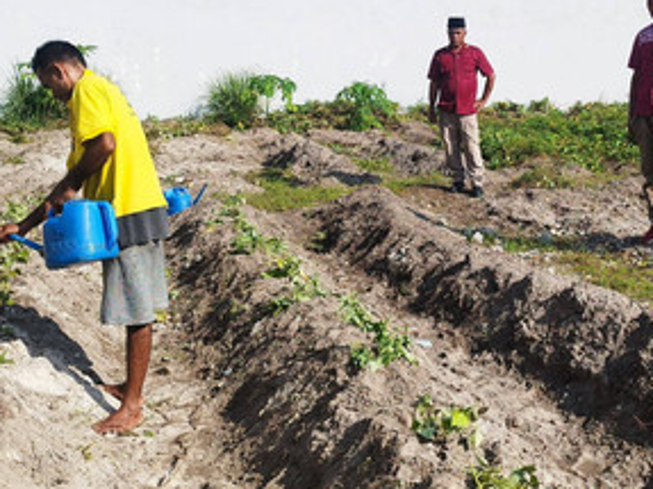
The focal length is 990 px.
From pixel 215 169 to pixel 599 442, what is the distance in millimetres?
8001

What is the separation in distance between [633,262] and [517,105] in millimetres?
10250

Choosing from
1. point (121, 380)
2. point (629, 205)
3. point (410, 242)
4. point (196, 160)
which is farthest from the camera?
point (196, 160)

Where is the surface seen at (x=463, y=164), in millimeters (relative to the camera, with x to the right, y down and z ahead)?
(1430, -833, 10220)

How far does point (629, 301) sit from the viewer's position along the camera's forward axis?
5.70 metres

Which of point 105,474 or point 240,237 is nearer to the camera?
point 105,474

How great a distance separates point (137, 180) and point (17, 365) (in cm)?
131

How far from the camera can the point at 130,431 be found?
5274mm

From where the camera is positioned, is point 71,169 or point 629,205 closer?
point 71,169

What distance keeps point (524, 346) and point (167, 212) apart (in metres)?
2.24

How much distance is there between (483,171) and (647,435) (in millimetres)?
5838

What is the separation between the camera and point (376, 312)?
6.79 meters

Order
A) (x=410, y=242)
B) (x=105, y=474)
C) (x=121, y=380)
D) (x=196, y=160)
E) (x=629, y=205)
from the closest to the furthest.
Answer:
1. (x=105, y=474)
2. (x=121, y=380)
3. (x=410, y=242)
4. (x=629, y=205)
5. (x=196, y=160)

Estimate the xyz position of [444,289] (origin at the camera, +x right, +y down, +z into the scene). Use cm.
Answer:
(83, 31, 688)

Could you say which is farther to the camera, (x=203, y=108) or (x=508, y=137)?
(x=203, y=108)

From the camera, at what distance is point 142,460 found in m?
5.07

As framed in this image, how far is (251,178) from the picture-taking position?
38.5 feet

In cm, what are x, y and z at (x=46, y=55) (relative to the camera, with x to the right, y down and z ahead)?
(-130, -90, 478)

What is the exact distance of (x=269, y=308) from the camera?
21.0 feet

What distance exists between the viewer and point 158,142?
13.9 m

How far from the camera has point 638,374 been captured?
5075mm

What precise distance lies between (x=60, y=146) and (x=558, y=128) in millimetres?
6991

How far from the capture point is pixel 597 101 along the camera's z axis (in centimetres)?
1766
